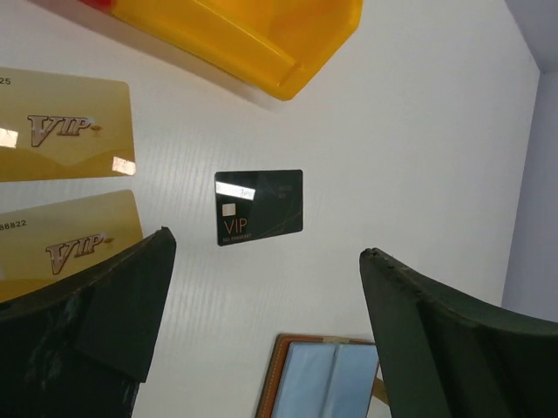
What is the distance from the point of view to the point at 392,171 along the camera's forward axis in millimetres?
385

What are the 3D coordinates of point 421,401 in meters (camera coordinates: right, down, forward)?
(0.037, 0.050, 0.089)

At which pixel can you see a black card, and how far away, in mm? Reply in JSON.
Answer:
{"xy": [259, 206], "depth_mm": 267}

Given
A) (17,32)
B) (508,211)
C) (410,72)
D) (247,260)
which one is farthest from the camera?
(508,211)

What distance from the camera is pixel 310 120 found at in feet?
0.964

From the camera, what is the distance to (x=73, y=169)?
0.595 ft

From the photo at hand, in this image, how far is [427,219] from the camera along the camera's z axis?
45.1 centimetres

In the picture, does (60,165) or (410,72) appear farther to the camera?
(410,72)

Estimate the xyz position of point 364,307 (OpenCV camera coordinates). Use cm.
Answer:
(9.2, 10.4, 37.5)

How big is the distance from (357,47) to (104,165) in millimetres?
253

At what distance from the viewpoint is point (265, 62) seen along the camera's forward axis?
0.688 feet

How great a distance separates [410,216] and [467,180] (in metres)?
0.177

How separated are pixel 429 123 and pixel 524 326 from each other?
41.4cm

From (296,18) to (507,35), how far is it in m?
0.541

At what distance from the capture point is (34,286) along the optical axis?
175mm

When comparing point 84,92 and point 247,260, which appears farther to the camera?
point 247,260

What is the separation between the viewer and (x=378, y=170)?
36.7cm

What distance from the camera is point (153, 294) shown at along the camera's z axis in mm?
127
